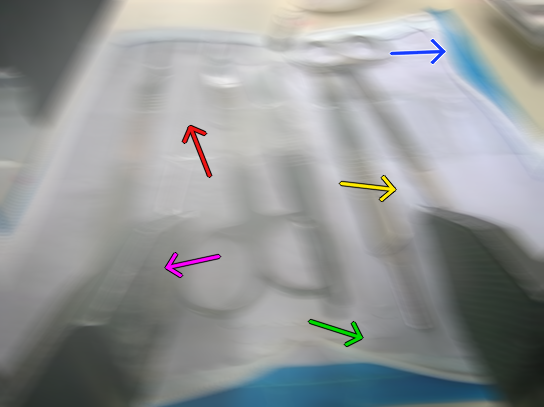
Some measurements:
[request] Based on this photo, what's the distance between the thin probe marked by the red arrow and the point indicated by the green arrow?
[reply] Best guess: 95 mm.
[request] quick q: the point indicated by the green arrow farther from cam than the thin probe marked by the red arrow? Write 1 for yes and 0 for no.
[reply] 0
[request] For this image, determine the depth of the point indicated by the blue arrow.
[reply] Estimated at 159 mm.
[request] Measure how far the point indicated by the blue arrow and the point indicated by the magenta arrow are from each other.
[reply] Approximately 160 mm.
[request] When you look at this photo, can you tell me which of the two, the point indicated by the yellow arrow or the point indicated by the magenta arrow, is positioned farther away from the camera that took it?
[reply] My answer is the point indicated by the yellow arrow.
